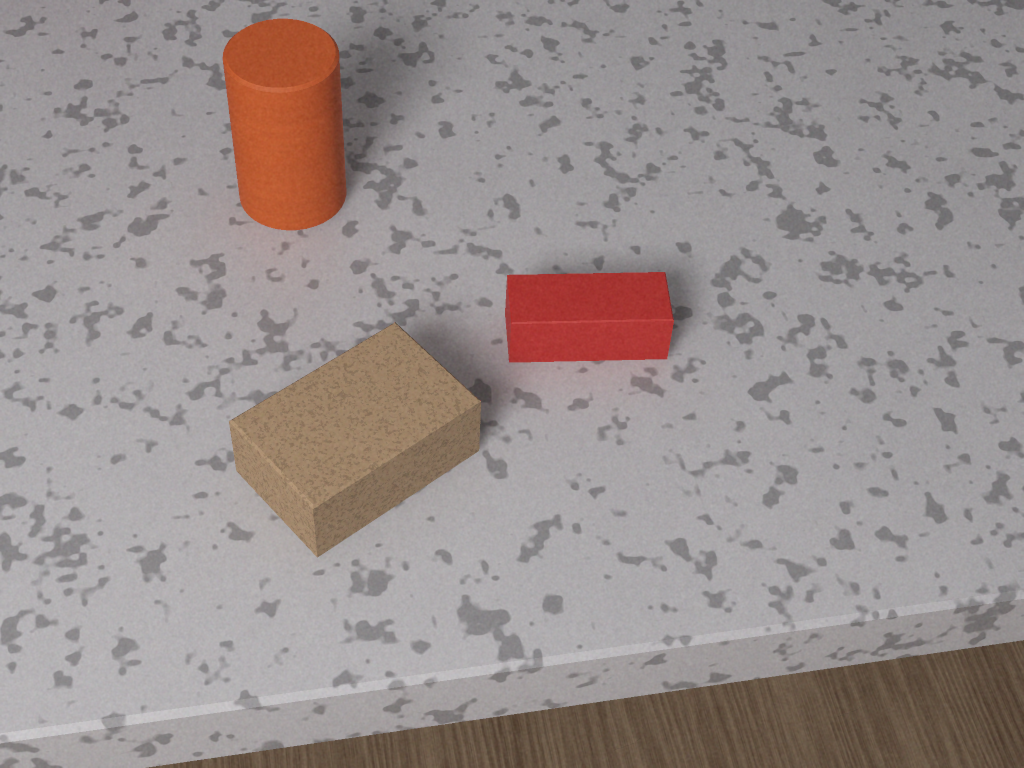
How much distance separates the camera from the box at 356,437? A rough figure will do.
48 centimeters
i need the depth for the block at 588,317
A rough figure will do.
52 centimeters
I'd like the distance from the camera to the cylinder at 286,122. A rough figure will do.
53 centimeters
